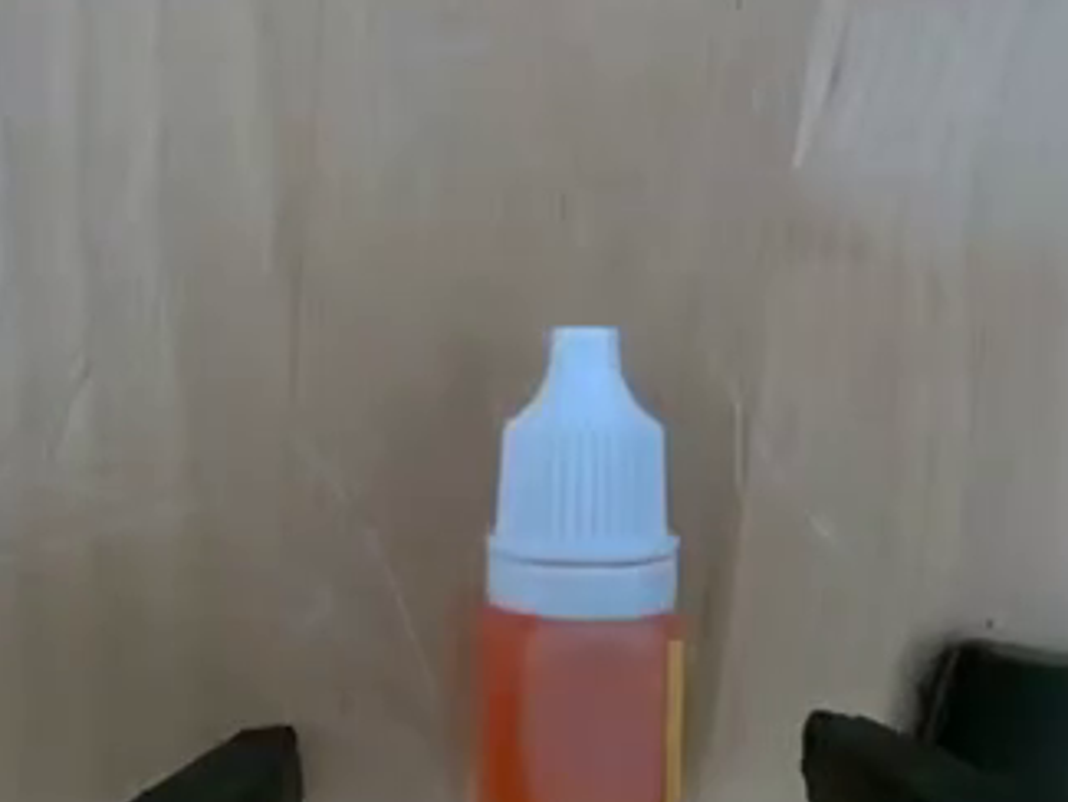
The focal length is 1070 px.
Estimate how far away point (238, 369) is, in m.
0.10
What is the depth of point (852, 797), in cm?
9.4
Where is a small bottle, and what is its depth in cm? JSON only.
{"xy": [580, 645], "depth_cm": 9.5}
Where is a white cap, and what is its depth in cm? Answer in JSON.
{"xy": [580, 543], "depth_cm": 9.4}
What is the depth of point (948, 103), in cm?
10.7
